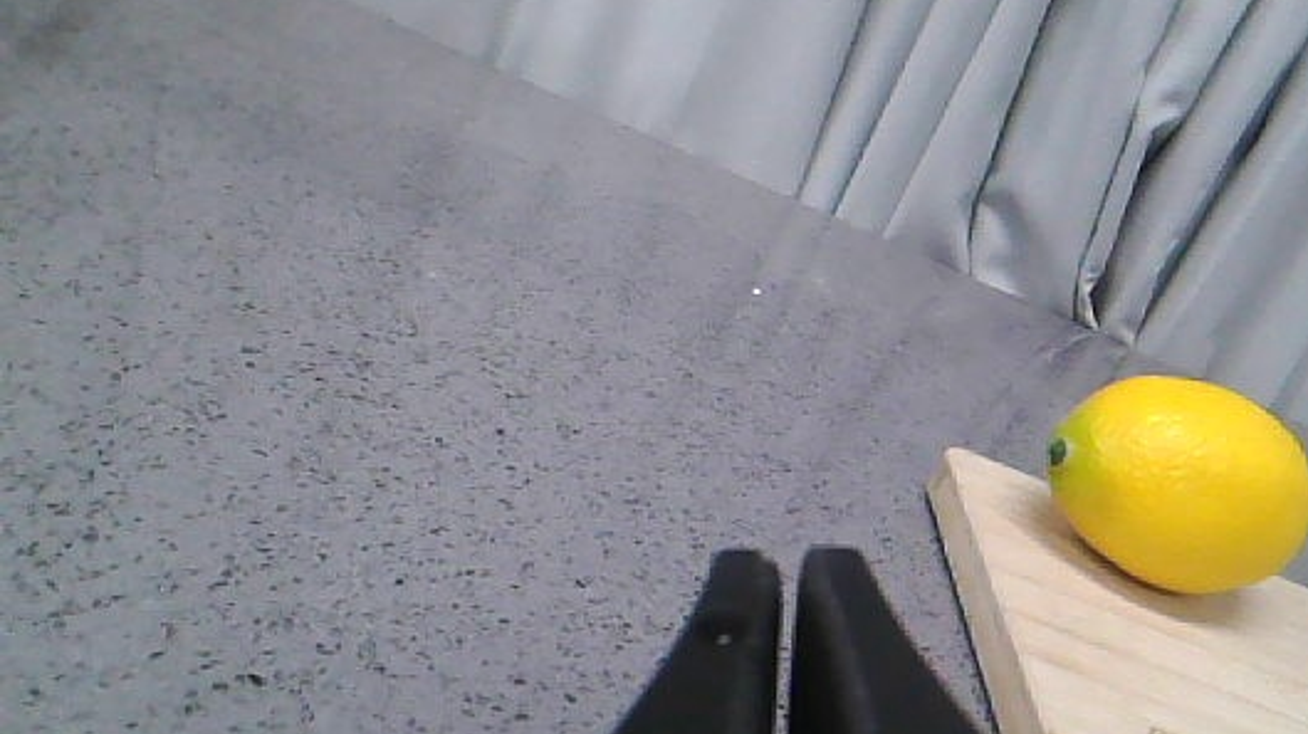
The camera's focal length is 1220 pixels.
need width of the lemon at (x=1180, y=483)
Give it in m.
0.082 m
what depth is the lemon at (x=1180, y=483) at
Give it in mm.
357 mm
